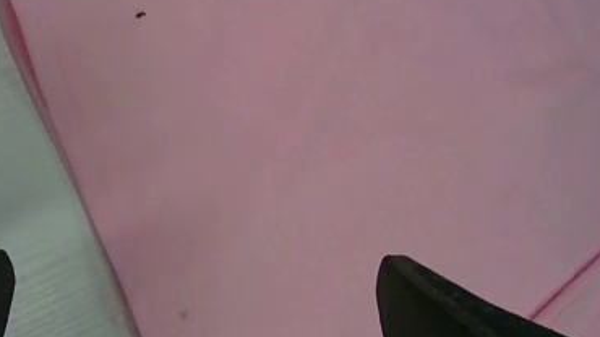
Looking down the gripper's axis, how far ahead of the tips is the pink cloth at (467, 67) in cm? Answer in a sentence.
The remaining forward travel before the fingers are even with the pink cloth at (467, 67) is 18.5 cm.

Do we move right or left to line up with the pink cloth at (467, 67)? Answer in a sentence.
Aligning the TCP with the pink cloth at (467, 67) requires a shift to the right.

